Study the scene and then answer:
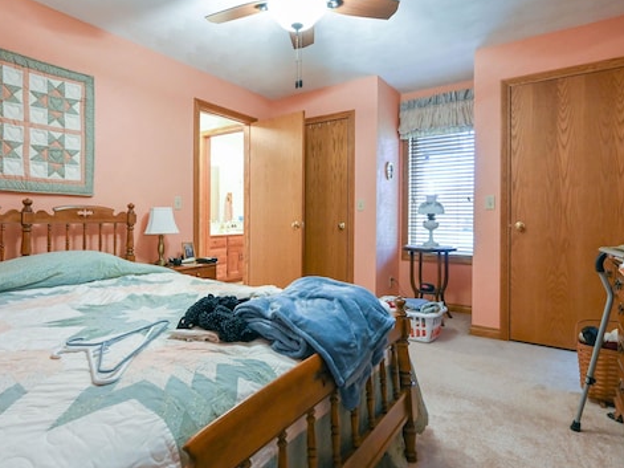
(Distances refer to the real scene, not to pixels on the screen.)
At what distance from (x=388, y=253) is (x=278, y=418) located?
3398 millimetres

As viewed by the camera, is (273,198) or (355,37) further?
(273,198)

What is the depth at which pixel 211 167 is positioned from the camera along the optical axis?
5.79 metres

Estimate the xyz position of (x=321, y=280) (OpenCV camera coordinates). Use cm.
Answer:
(3, 18, 145)

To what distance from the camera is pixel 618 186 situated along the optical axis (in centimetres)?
285

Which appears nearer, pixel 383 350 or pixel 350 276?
pixel 383 350

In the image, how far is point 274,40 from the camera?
2890 millimetres

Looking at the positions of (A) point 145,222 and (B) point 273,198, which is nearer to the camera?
(A) point 145,222

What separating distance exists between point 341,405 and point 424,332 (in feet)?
7.06

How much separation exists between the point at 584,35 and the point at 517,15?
63 centimetres

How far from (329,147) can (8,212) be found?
2954 mm

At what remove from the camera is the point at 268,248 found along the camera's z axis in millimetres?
4089

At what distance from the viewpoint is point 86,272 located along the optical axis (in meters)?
1.99

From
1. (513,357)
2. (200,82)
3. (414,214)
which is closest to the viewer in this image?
(513,357)

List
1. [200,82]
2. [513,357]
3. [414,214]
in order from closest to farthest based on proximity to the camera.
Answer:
[513,357], [200,82], [414,214]

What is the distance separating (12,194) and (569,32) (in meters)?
4.20

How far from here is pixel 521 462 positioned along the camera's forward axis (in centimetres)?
165

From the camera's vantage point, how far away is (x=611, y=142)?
2.84m

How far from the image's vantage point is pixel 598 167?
2.89 m

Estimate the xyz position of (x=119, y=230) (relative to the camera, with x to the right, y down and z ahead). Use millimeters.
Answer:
(-1567, -33, 2804)

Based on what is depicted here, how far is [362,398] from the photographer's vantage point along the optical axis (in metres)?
1.31

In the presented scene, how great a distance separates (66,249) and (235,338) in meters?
1.99

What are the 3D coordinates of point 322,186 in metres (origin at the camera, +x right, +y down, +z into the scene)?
(0.10, -0.55, 4.10)
